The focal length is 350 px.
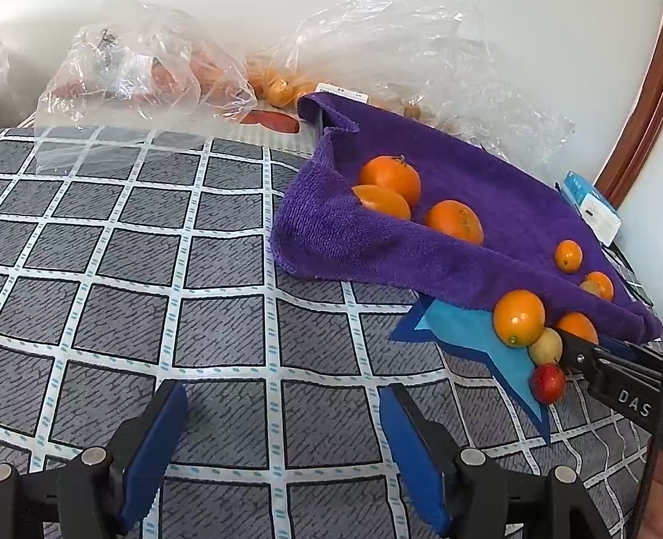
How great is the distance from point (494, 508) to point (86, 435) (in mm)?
121

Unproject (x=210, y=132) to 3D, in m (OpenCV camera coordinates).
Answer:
(-0.086, -0.104, 0.232)

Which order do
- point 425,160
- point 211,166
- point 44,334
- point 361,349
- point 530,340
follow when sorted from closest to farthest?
point 44,334, point 361,349, point 530,340, point 211,166, point 425,160

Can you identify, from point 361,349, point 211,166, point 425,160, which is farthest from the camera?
point 425,160

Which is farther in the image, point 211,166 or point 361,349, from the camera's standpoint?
point 211,166

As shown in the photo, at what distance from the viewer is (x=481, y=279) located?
18.5 cm

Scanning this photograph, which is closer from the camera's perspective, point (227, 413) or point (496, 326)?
point (227, 413)

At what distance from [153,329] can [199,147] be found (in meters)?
0.148

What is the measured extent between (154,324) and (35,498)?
0.088 meters

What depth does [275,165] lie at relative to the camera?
228 millimetres

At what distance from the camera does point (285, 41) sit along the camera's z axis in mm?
332

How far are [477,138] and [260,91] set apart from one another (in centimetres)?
26.2

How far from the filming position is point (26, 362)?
0.090 m

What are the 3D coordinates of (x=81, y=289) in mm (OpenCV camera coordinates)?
(-107, 7, 121)

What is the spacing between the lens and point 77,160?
174 millimetres

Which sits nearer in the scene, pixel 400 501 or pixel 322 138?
pixel 400 501

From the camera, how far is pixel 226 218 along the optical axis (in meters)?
0.181

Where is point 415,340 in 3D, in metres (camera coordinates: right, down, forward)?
(0.041, 0.034, 0.163)

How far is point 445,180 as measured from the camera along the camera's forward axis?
32.1 cm

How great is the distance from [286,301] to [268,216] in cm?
5.5

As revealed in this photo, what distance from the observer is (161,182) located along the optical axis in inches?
7.41

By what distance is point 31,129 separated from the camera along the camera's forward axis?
17.2cm

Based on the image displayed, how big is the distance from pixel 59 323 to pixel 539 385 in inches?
9.40
